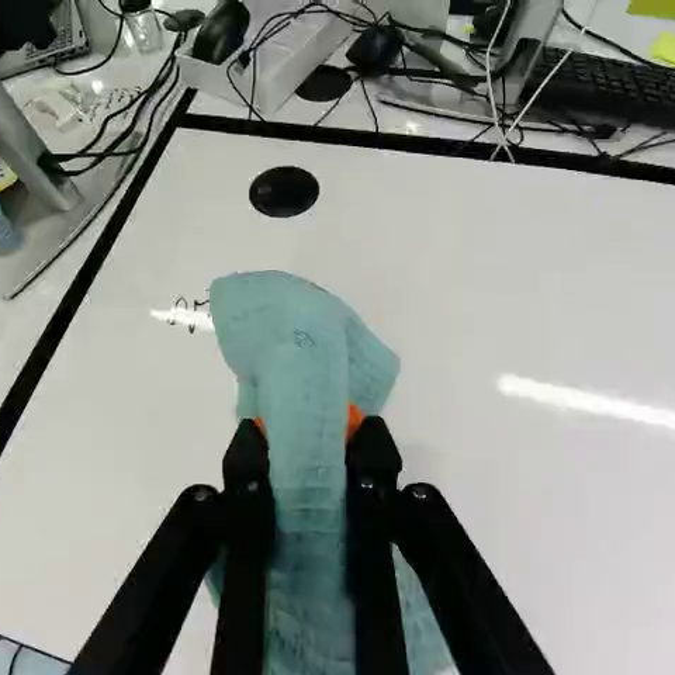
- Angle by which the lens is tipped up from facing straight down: 25°
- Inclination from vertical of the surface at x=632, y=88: 88°
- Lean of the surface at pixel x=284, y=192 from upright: 89°
